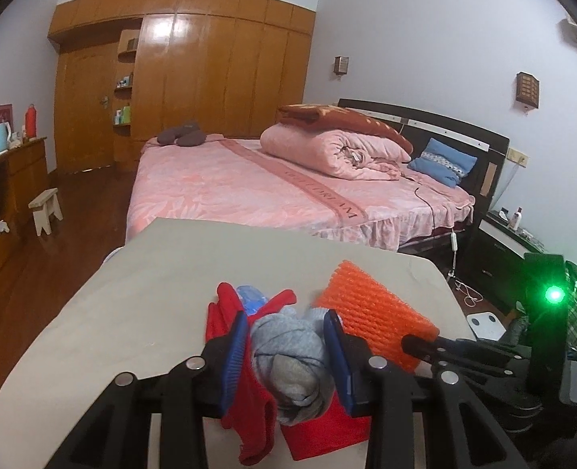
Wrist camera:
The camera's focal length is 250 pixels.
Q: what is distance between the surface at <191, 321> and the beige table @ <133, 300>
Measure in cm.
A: The distance separating the surface at <191, 321> and the beige table @ <133, 300> is roughly 8.5 centimeters.
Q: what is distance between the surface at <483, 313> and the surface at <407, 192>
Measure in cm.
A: The distance separating the surface at <483, 313> and the surface at <407, 192> is roughly 83.0 centimeters.
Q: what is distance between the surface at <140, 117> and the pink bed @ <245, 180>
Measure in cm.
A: The distance separating the surface at <140, 117> and the pink bed @ <245, 180> is roughly 241.1 centimeters.
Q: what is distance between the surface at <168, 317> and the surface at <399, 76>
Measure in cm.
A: The distance separating the surface at <168, 317> and the surface at <399, 76> is roughly 258.2 centimeters.
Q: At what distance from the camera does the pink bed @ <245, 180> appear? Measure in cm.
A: The range from the camera to the pink bed @ <245, 180> is 89.0 centimeters.
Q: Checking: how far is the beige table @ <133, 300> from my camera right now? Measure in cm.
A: The beige table @ <133, 300> sits 24.7 centimeters from the camera.
